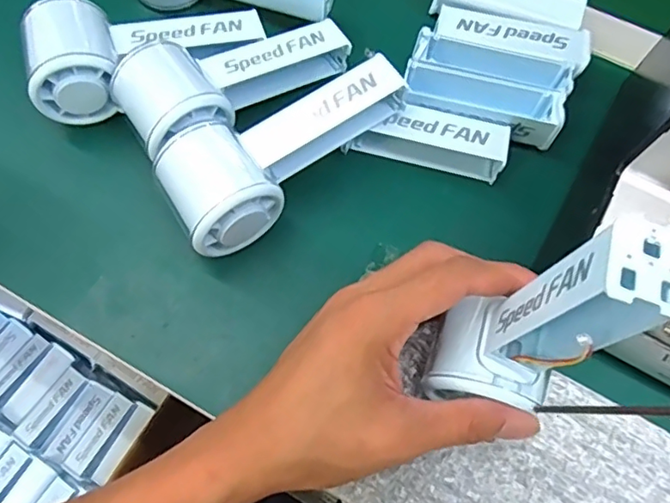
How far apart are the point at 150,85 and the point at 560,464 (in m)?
0.314

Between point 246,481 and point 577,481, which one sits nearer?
point 246,481

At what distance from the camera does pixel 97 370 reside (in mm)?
678

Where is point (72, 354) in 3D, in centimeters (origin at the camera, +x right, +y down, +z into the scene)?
(-33.1, 13.0, 67.8)

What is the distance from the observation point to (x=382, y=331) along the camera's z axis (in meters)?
0.246

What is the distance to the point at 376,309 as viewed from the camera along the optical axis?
25.0 cm

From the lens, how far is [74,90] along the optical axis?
0.328 meters

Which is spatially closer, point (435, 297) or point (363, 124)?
point (435, 297)

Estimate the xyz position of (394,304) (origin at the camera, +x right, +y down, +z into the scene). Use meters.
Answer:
(0.026, 0.024, 0.249)

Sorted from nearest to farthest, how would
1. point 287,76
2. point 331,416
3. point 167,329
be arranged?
1. point 331,416
2. point 167,329
3. point 287,76

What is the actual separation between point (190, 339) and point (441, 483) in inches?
6.11

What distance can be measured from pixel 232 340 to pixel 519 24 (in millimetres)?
286

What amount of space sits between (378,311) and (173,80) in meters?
0.192

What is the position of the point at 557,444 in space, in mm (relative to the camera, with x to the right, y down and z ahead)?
(118, 103, 308)

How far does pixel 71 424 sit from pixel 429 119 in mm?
552

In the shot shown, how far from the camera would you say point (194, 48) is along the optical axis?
13.77 inches

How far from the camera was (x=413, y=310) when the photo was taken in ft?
0.820

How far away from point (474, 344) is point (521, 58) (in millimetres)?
212

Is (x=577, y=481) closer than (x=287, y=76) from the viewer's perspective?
Yes

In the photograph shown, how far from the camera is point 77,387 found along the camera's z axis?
0.659 meters

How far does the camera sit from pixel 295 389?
0.816 feet

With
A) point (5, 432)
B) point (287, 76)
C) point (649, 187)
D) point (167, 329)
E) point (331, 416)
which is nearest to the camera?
point (331, 416)

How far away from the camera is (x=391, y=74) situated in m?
0.327
